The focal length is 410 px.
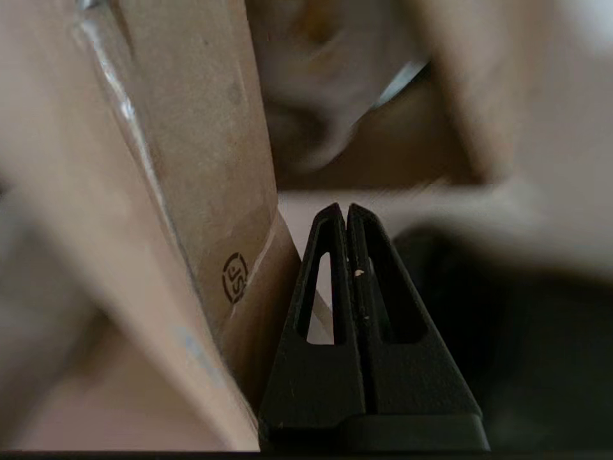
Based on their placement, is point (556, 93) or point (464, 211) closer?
point (556, 93)

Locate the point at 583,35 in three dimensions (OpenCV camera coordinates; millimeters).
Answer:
(167, -117, 244)

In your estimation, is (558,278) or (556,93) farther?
(558,278)

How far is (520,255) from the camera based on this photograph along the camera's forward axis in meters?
0.427

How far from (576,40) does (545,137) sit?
87 mm

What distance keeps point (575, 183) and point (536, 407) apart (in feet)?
0.631

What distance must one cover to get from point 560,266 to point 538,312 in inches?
2.25

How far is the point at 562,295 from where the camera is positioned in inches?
15.63

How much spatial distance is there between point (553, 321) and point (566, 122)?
18.9cm

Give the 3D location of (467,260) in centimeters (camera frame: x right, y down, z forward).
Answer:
(17.1, 3.3, 43.6)

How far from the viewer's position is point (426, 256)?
1.426 ft

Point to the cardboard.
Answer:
(206,160)

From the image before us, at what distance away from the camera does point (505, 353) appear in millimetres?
373

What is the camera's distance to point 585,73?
263mm

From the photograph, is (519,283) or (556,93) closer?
(556,93)

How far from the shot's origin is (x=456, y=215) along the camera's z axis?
43.0 centimetres

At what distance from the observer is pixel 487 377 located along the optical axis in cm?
36.3

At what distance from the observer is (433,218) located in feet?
1.467
